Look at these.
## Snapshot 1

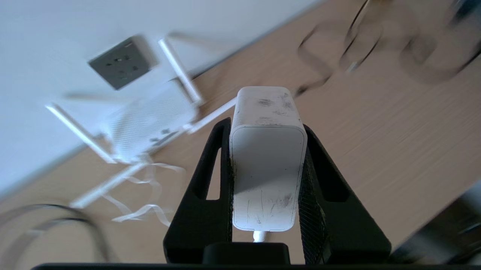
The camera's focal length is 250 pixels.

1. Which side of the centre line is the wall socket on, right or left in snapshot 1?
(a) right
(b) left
b
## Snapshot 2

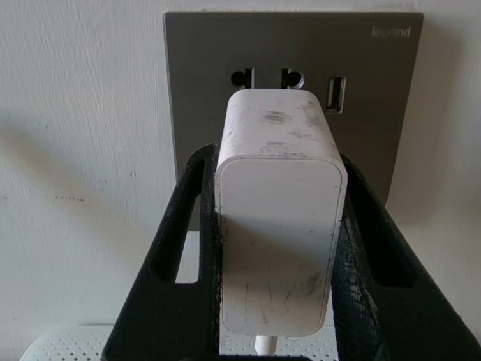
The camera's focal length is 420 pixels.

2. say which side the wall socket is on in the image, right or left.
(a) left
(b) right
b
